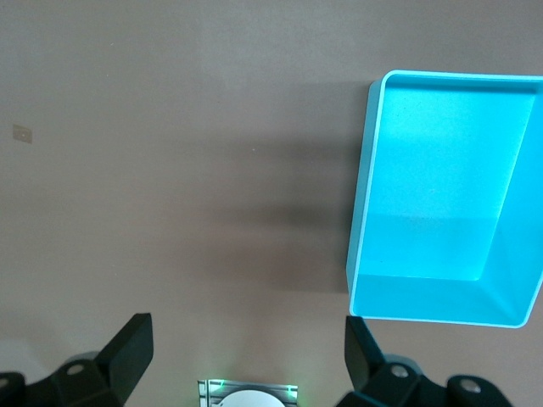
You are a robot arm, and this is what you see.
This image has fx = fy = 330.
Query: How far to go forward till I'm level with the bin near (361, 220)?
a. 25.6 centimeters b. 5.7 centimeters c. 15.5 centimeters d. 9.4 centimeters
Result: a. 25.6 centimeters
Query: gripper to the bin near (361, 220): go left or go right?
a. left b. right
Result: b. right
